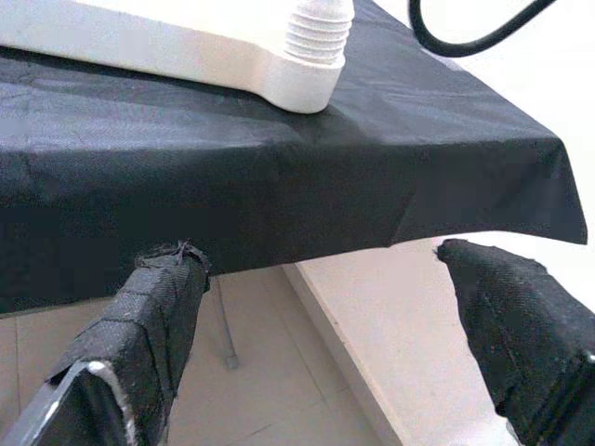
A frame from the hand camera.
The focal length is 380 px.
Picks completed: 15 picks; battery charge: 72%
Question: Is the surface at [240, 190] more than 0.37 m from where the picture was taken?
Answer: no

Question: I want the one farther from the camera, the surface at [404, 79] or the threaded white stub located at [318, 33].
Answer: surface at [404, 79]

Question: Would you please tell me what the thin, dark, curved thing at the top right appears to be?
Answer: It appears to be a black cable or cord.

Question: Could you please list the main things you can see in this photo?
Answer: I can see a white object with a ridged end on a black-covered surface, a dark cable, two dark wrapped gripper fingers and a pale floor.

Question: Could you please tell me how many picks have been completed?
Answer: 15 picks

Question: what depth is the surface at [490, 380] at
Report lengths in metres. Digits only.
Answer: 0.080

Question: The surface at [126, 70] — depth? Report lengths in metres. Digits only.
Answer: 0.239

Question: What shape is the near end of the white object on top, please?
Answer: Rounded

